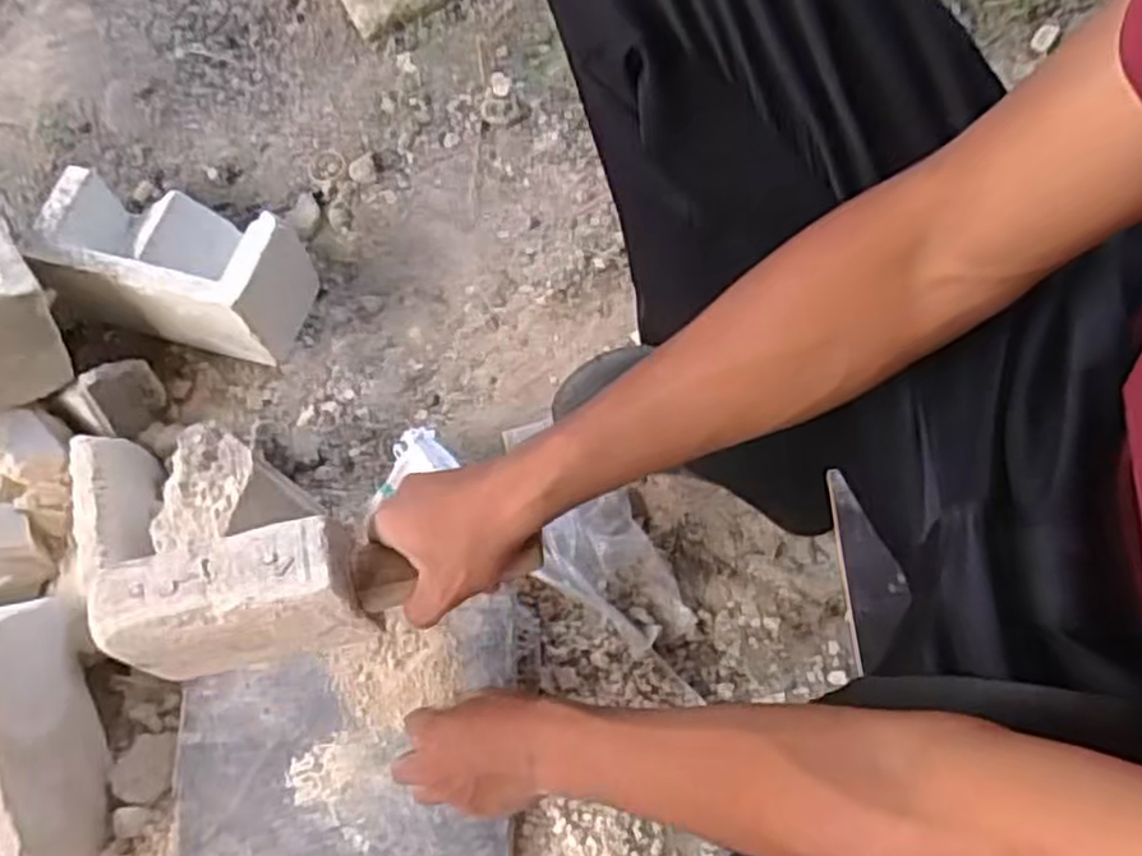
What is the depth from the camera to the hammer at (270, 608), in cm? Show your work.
Edge pixels: (91, 637), (405, 562)
Physical span across the view ≈ 19.4 cm
Span in pixels = √((405 − 91)² + (637 − 562)²) = 323 px
Focal length ≈ 870 px
Depth = focal length × physical span / span in pixels = 870 × 19.4 / 323 = 52.3 cm
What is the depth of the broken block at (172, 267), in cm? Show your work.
Edge pixels: (31, 231), (316, 301)
Physical span across the view ≈ 26.2 cm
Span in pixels = √((316 − 31)² + (301 − 231)²) = 293 px
Depth = focal length × physical span / span in pixels = 870 × 26.2 / 293 = 77.8 cm
